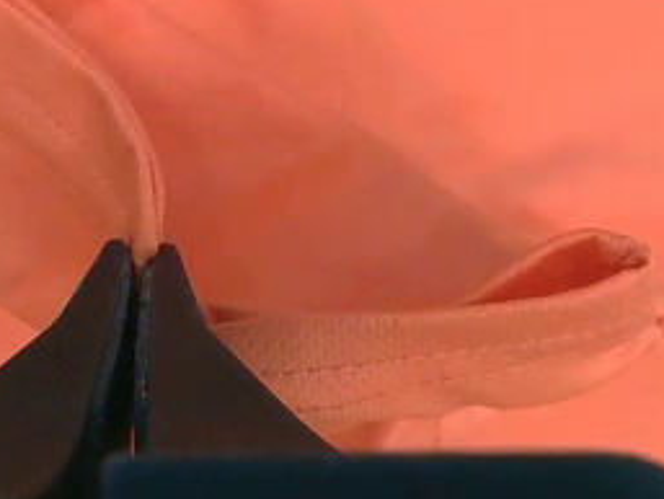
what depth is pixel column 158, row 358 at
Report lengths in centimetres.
Around 10.0 centimetres
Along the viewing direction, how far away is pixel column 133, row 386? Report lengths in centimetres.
Around 10.1 centimetres
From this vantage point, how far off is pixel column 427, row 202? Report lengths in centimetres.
Around 23.7 centimetres
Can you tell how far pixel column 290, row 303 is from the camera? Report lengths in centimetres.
Around 22.8 centimetres
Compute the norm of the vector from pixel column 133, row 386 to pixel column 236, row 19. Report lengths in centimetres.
Around 13.6 centimetres
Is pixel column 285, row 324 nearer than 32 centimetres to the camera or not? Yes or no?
Yes
